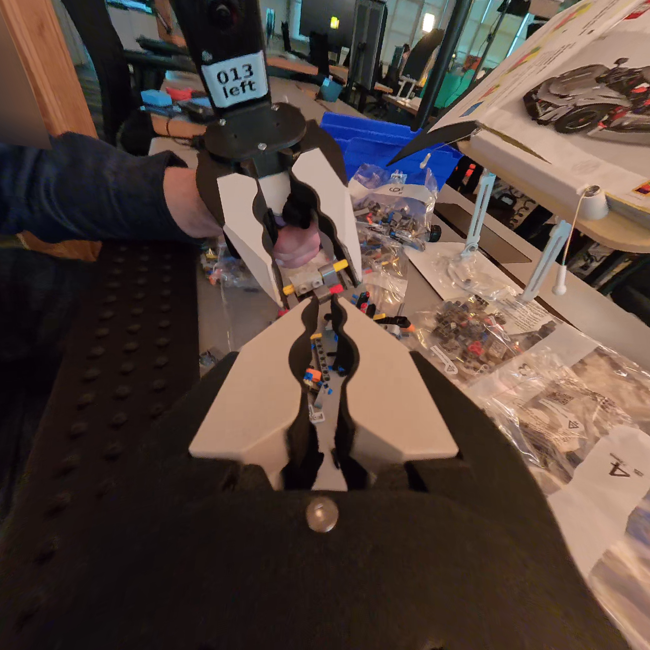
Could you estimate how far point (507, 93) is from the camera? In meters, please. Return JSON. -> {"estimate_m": 0.389}
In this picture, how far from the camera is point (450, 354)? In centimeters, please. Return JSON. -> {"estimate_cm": 31.3}
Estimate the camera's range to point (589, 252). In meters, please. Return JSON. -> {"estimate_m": 1.957}
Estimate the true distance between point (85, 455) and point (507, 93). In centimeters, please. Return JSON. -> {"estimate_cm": 62.2}
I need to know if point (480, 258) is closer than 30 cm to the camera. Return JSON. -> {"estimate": false}
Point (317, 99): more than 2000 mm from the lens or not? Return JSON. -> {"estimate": false}
